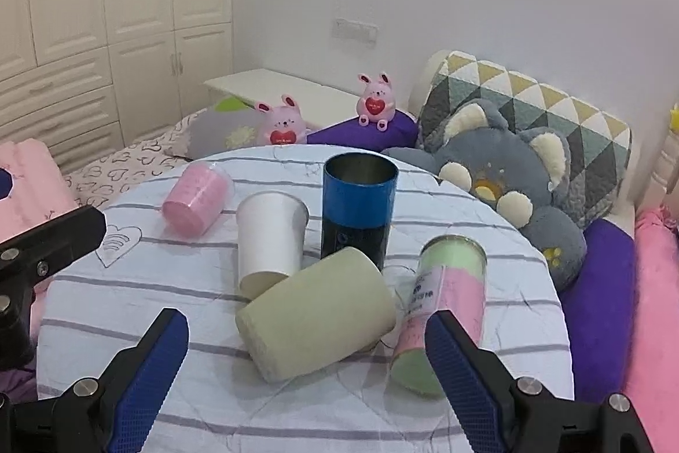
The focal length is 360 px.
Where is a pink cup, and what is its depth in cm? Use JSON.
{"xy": [197, 200], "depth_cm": 35.9}
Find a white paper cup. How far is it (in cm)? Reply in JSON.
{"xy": [270, 241], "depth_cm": 30.1}
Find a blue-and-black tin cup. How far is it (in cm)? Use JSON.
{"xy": [359, 209], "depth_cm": 29.0}
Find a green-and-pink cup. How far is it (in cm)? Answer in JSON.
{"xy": [459, 293], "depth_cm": 24.7}
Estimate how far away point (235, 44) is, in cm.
197.6
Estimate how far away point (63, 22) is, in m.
1.237
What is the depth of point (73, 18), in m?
1.268
